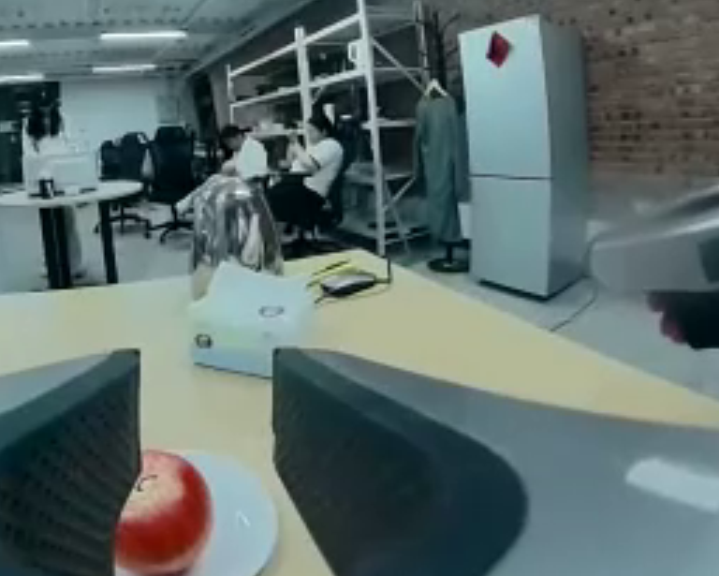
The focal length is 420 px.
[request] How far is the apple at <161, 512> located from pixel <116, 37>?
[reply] I get 5.05 metres.
